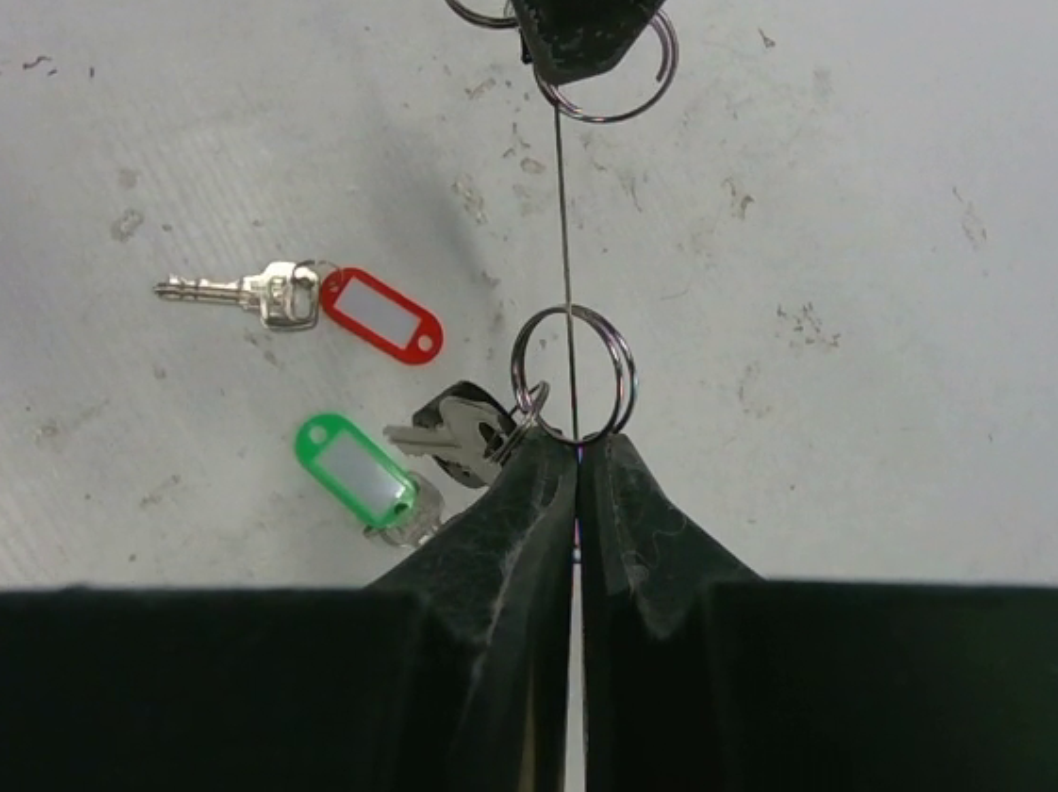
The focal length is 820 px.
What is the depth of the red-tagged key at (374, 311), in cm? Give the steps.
True size ≈ 4.9 cm
Opposite edges: (323, 280), (439, 350)
Apparent size = √((439 - 323)² + (350 - 280)²) = 135 px
Depth = focal length · true size / apparent size = 820 · 4.9 / 135 = 29.8 cm
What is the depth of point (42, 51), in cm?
27.5
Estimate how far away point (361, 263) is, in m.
0.31
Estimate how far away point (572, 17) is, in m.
0.12
